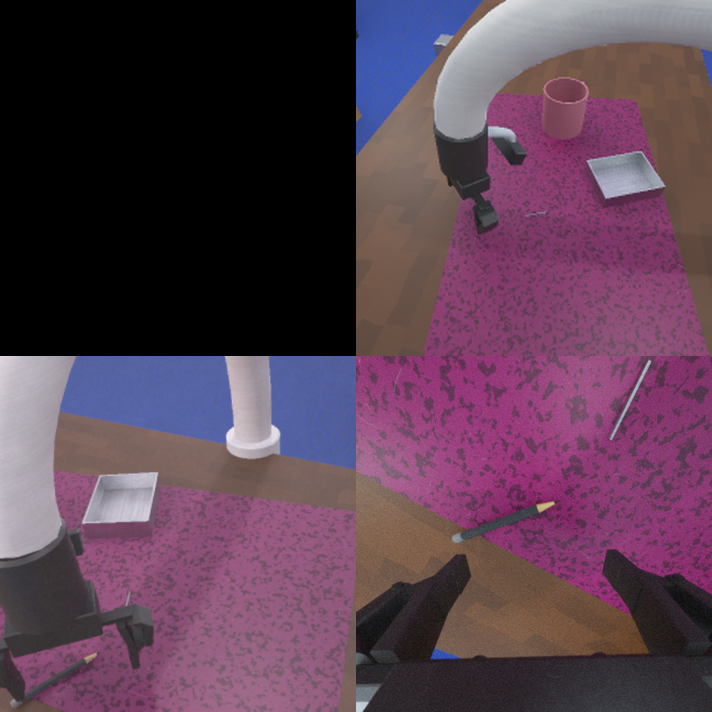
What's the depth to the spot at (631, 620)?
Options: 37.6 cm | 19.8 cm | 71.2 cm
19.8 cm
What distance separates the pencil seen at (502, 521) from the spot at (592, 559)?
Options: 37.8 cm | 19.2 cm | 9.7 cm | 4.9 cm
9.7 cm
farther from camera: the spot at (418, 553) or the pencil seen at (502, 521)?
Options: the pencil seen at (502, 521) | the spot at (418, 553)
the spot at (418, 553)
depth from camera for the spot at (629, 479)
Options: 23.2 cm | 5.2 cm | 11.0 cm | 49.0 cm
11.0 cm
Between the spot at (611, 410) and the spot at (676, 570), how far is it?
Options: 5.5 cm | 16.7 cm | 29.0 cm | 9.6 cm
16.7 cm
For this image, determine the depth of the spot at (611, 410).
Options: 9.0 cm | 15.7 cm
9.0 cm
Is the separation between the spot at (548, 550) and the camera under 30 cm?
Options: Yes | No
Yes
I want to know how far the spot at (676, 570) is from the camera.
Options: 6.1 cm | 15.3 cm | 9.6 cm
15.3 cm
